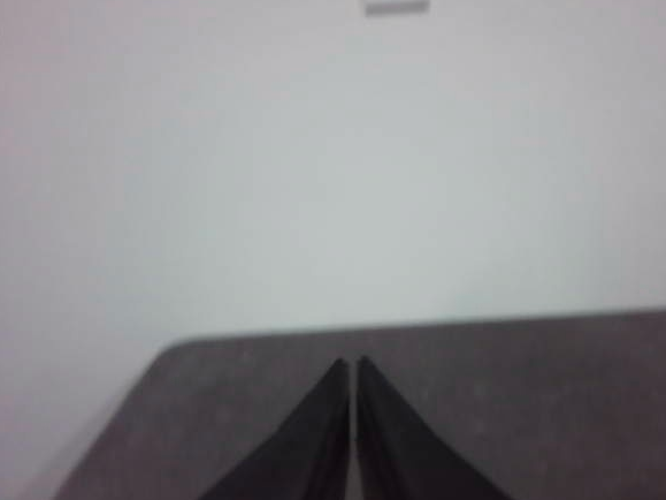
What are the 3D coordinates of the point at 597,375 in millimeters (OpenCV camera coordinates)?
(327, 155, 638)

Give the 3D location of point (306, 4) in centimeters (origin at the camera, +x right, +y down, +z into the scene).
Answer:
(-3.3, -31.4, 67.1)

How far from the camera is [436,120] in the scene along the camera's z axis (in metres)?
0.706

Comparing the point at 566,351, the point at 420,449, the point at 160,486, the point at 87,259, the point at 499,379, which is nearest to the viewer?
the point at 420,449

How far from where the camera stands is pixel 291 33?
26.79 inches

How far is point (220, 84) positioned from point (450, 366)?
1.575 feet

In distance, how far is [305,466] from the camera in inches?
3.08

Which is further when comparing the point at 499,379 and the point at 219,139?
the point at 219,139

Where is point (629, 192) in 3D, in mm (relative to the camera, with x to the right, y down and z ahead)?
(420, -81, 727)

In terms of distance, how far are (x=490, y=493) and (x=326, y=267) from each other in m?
0.695

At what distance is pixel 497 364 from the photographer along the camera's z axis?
0.679 meters

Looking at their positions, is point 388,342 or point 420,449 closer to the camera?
point 420,449

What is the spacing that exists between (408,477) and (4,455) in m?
0.980

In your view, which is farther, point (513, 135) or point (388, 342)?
point (388, 342)

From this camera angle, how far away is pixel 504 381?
0.640m

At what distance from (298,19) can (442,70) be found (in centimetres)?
19.9

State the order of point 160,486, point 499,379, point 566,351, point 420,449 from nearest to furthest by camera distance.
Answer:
point 420,449
point 160,486
point 499,379
point 566,351

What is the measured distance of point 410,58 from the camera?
2.249 ft

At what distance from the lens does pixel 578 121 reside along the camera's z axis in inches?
27.70

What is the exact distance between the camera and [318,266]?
0.764 metres

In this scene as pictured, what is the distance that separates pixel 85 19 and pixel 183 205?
262 mm

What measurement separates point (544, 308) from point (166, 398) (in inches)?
21.49

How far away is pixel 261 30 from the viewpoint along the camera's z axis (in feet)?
2.231
